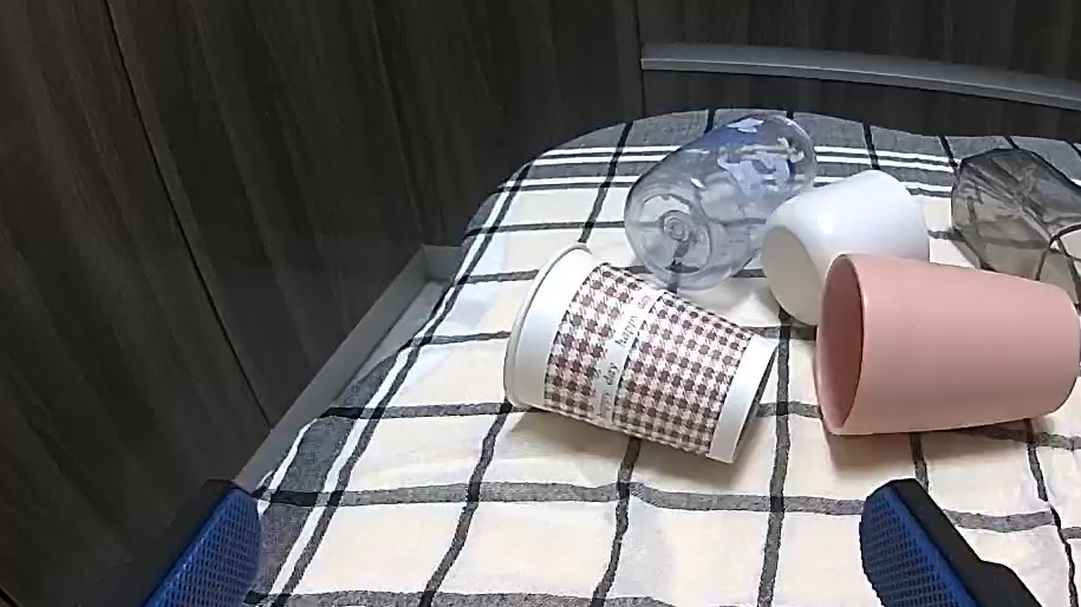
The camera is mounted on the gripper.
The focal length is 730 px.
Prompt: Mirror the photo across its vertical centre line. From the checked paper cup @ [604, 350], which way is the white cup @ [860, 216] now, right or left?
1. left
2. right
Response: 1.

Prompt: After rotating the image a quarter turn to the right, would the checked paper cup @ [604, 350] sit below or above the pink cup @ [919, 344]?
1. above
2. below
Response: 1.

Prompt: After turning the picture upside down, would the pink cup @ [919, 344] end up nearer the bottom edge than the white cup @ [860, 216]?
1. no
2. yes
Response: 1.

